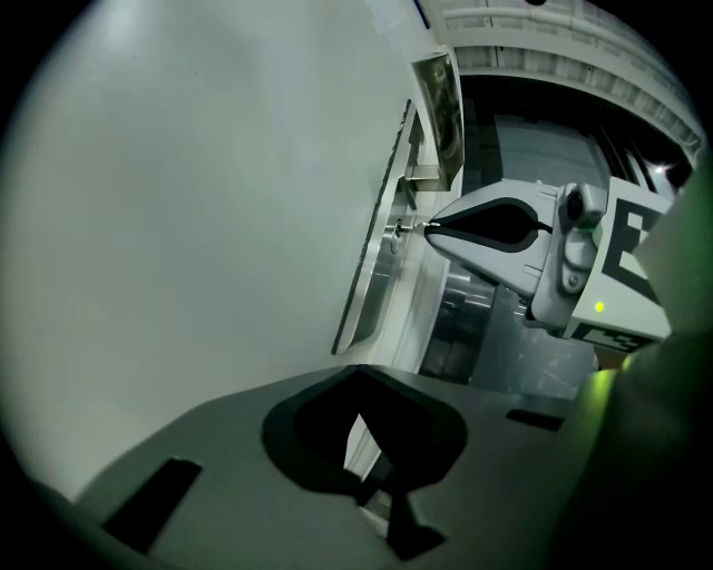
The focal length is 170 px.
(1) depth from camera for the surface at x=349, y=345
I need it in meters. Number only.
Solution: 0.142
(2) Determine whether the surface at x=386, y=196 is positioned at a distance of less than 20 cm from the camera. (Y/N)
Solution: Y.
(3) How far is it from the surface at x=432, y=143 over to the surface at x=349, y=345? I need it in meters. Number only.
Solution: 0.337
